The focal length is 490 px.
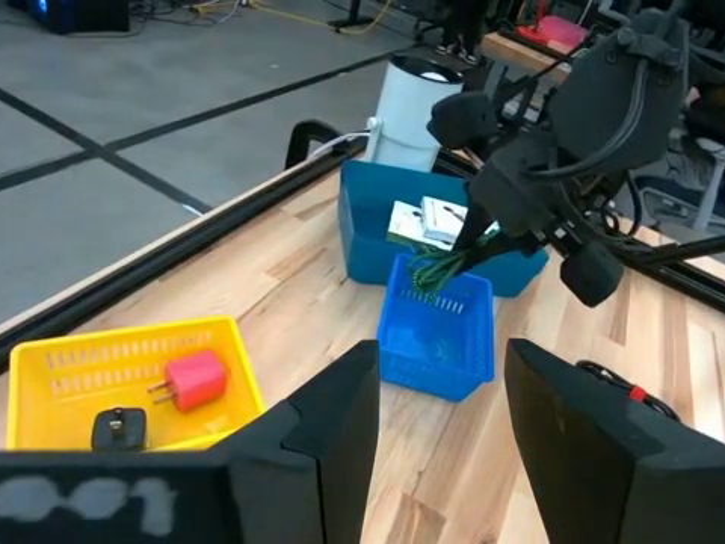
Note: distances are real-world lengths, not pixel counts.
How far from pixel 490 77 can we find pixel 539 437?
2157 mm

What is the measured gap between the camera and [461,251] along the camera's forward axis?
0.402 m

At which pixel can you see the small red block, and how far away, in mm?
(195, 377), 398 mm

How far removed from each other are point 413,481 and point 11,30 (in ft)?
11.469

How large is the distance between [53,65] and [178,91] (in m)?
0.606

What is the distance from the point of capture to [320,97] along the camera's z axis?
10.552 ft

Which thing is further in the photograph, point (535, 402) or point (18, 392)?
point (18, 392)

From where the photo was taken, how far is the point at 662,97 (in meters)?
0.247

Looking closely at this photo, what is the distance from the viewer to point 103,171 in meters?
2.058

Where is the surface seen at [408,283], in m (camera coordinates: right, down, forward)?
(0.054, 0.013, 0.567)

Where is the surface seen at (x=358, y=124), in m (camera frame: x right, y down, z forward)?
(-0.018, -0.904, 3.024)

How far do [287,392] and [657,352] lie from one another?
0.491m

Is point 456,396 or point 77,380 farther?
point 456,396

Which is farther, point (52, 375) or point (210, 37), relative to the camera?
point (210, 37)

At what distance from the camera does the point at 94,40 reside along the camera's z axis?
3.060 m

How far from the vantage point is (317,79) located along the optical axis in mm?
3479

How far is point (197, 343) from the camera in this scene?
0.422 metres

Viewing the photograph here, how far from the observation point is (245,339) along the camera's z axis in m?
0.485
